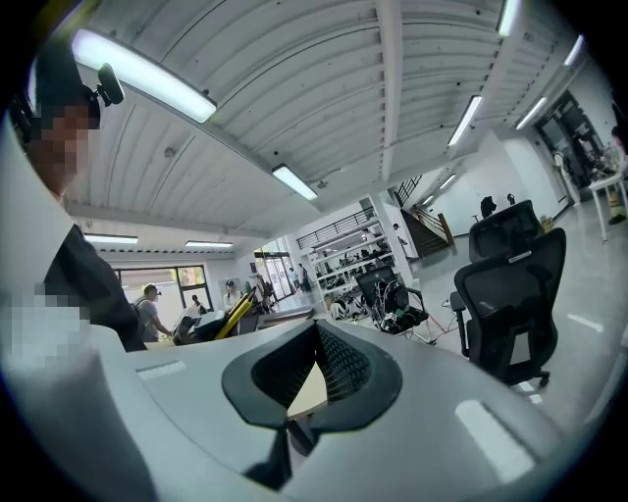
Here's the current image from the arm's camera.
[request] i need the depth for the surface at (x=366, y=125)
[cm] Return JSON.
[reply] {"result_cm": 171.1}
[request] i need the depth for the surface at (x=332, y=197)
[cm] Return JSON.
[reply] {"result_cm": 375.7}
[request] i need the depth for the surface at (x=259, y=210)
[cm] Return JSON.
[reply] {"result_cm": 309.9}
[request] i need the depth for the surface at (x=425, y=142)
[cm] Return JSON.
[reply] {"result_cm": 225.1}
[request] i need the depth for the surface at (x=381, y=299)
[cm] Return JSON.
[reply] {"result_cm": 138.7}
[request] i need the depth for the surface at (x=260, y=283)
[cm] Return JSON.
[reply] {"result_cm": 514.1}
